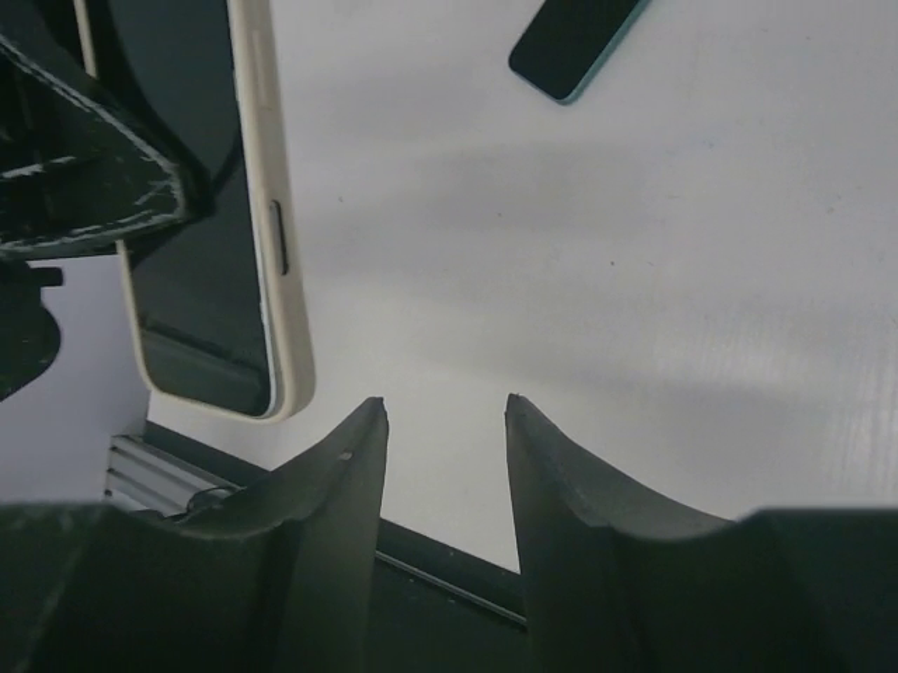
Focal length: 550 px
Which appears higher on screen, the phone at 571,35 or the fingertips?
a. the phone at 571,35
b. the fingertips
a
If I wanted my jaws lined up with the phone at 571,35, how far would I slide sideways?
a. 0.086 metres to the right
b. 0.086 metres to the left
a
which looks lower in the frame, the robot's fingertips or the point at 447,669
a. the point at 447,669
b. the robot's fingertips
a
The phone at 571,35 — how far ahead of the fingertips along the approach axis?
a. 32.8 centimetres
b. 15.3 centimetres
a
